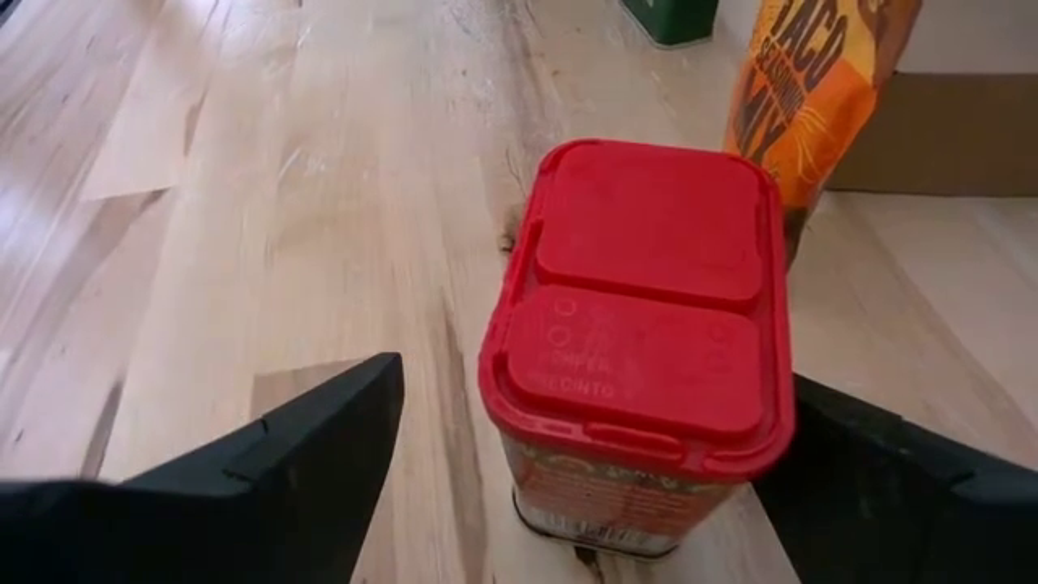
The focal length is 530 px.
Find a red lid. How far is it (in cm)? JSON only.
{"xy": [636, 375], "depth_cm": 7.7}
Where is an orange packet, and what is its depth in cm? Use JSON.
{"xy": [827, 42], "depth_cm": 11.9}
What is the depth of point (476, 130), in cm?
24.1
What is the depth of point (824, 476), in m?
0.076
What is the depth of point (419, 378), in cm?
17.1
